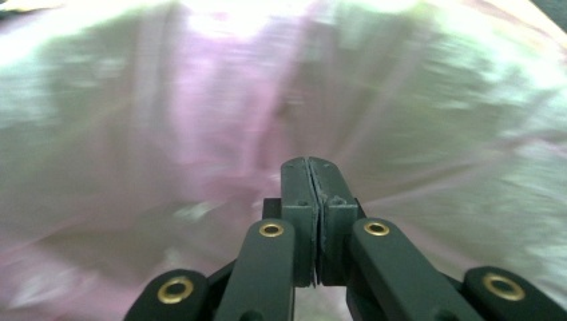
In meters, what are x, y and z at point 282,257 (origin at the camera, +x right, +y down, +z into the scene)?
(0.000, 0.020, 0.061)

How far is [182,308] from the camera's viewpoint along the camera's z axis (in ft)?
0.167

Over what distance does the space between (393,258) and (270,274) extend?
0.084ft

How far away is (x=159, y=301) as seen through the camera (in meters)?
0.053

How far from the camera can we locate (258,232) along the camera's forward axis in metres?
0.070

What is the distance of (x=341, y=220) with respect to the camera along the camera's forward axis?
0.257 ft

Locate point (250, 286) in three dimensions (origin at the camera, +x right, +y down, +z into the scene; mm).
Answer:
(-6, 23, 53)

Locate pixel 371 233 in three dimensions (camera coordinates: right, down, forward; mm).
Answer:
(21, 17, 69)

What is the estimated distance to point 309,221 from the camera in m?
0.078

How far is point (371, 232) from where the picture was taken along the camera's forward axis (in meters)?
0.070

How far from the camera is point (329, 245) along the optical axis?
80 millimetres

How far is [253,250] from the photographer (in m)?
0.063

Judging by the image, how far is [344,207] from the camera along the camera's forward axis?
7.8 cm
